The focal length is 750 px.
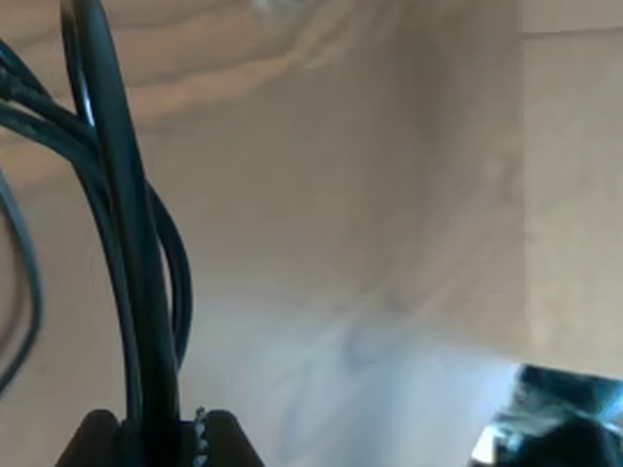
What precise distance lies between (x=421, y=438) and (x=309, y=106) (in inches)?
13.41

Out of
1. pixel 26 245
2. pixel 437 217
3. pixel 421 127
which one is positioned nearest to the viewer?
pixel 26 245

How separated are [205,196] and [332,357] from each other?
0.182m

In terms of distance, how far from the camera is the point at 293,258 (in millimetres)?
450

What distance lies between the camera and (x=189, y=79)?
1.136ft

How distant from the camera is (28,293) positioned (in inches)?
10.57

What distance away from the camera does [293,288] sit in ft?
1.484

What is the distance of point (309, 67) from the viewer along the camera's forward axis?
1.475ft

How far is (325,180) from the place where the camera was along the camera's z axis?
1.571 feet

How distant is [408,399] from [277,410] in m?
0.213

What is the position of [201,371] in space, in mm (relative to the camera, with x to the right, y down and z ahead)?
(-56, 68, 373)

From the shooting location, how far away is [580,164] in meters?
0.897

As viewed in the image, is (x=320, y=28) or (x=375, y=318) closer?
(x=320, y=28)

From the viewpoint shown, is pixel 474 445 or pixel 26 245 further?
pixel 474 445

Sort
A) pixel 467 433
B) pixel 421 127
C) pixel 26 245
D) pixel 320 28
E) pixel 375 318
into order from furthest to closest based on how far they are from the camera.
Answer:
pixel 467 433 > pixel 421 127 > pixel 375 318 > pixel 320 28 > pixel 26 245

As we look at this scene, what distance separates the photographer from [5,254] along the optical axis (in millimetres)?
257

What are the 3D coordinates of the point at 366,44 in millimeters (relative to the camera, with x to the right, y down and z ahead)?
(35, -128, 517)

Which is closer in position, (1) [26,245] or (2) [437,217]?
(1) [26,245]

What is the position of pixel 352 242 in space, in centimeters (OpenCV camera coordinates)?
(2.5, 0.6, 52.1)

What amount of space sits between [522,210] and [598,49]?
196mm

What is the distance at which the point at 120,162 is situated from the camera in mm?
94

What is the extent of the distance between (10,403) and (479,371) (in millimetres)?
616

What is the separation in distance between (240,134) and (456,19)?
35.6 cm
